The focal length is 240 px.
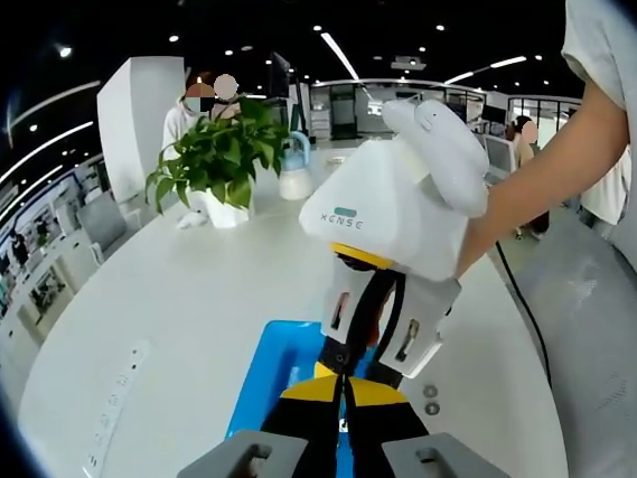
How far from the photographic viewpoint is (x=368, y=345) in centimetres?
15.6

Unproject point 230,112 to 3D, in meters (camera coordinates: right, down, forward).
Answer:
(-0.232, -0.325, 0.511)

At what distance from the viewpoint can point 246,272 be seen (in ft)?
1.434

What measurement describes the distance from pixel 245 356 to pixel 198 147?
1.561 ft

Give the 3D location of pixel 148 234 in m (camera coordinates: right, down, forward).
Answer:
(-0.652, -0.033, 0.728)

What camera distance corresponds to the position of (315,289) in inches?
14.56

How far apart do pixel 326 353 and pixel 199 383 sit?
21.2 centimetres

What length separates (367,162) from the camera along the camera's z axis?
0.089 metres

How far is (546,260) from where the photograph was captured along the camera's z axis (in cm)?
22.8

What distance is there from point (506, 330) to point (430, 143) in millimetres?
310

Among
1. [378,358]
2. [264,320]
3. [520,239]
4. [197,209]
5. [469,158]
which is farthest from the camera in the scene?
[520,239]

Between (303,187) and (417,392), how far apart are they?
620mm

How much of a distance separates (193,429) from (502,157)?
87.48 inches

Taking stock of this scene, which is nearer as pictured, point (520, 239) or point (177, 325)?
point (177, 325)

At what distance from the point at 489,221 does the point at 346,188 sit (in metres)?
0.115

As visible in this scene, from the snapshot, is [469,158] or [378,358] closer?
[469,158]

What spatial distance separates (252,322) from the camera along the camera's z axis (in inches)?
12.79

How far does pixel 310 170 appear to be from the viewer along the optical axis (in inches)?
27.89

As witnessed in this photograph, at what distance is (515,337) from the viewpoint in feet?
0.705

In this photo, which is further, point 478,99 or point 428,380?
point 478,99

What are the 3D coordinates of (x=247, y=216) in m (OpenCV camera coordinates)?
(-0.201, -0.065, 0.648)

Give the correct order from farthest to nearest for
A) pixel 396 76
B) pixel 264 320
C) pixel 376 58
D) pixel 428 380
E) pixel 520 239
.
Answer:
pixel 396 76
pixel 376 58
pixel 520 239
pixel 264 320
pixel 428 380

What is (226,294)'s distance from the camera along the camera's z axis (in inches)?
15.19
